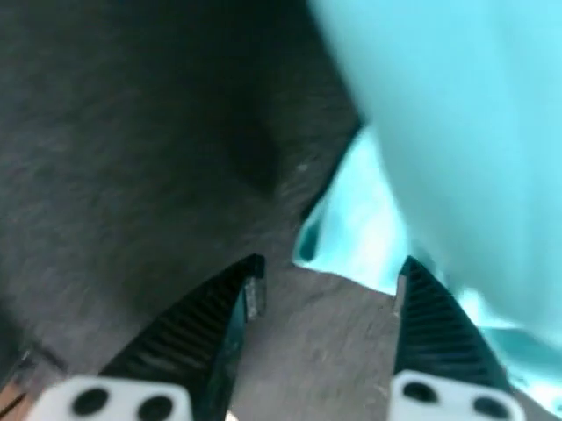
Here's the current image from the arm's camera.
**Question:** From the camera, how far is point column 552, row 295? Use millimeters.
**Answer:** Its depth is about 147 mm.

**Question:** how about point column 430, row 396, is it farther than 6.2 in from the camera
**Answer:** no

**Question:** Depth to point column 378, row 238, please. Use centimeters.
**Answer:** It's about 14.2 cm away.

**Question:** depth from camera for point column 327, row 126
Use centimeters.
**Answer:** About 12.3 cm.

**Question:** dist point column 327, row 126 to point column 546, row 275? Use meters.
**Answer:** About 0.097 m, straight-line.

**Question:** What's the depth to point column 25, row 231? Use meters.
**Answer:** 0.159 m.

